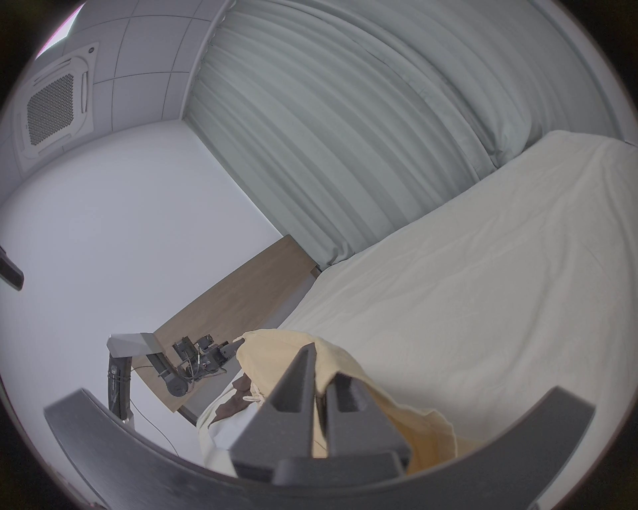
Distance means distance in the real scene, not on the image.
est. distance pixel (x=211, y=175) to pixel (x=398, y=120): 1615mm
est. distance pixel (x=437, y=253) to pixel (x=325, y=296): 640mm
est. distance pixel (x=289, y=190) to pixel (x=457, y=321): 1352mm
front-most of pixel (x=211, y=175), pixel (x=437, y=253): Pixel (x=437, y=253)
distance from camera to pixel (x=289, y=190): 1337mm
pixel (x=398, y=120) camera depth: 750mm
